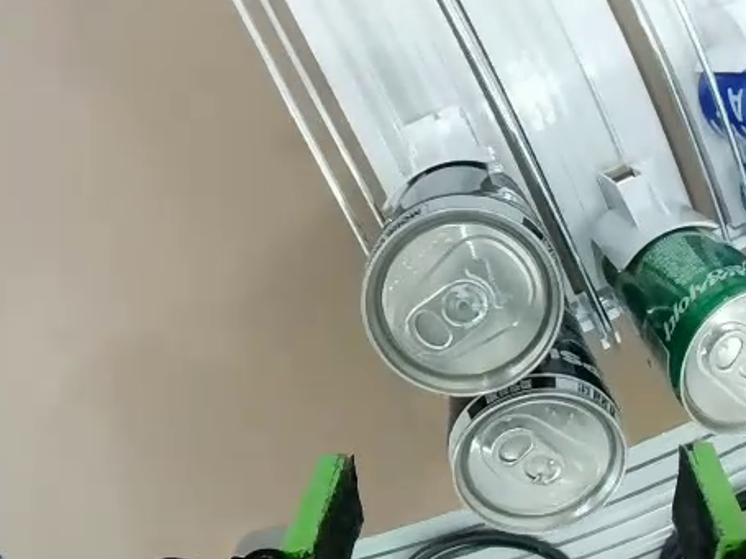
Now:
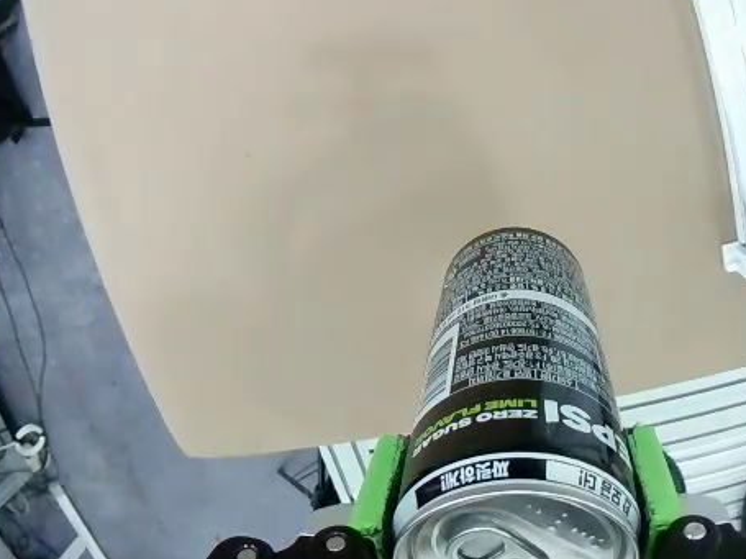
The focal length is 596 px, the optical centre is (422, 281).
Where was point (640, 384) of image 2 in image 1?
[404, 518]
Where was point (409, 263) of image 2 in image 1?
[116, 422]
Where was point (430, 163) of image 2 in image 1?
[95, 321]
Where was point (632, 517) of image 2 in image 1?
on the gripper
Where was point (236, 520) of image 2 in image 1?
out of view
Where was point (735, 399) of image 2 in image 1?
hidden
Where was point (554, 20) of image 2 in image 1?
[159, 132]
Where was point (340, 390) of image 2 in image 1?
[118, 541]
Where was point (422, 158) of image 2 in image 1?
[87, 317]
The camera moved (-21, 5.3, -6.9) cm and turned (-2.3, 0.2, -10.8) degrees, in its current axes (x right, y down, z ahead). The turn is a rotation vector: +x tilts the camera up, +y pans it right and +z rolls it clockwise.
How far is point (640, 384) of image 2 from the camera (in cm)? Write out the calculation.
Same point in image 1: (404, 518)
Lens distortion: too large to triangulate
Depth by eye ≈ 44.1 cm
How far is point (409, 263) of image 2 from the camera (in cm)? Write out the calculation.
Same point in image 1: (116, 422)
Lens distortion: too large to triangulate
Depth by eye ≈ 43.0 cm
